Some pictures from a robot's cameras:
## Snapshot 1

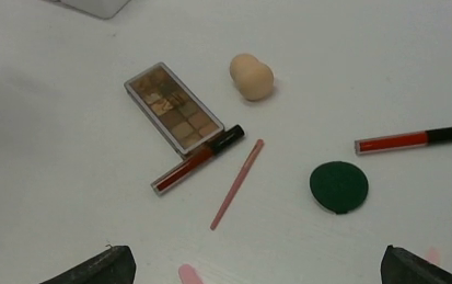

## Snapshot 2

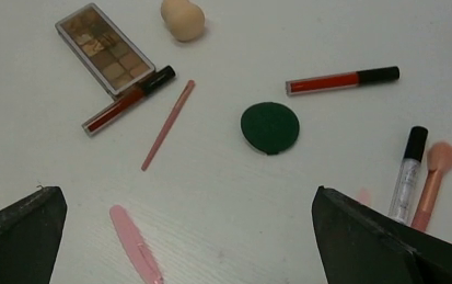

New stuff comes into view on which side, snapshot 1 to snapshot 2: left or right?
right
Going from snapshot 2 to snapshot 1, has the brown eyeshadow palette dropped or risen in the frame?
dropped
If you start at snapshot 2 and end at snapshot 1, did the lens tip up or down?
up
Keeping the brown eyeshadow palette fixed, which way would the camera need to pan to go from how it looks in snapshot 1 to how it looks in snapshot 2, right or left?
right
